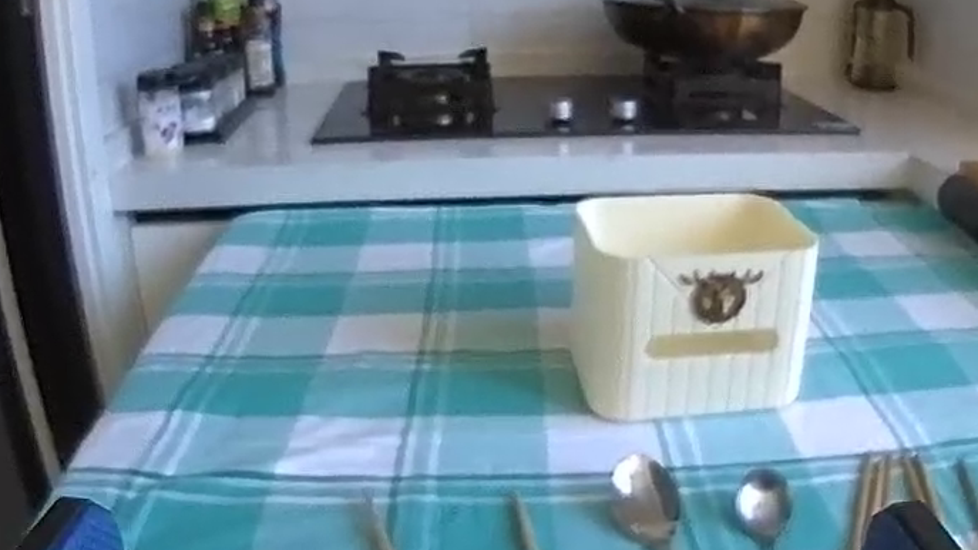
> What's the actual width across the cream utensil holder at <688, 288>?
~0.168 m
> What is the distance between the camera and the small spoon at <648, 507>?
~0.496 m
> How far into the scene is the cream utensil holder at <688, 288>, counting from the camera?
~0.572 m
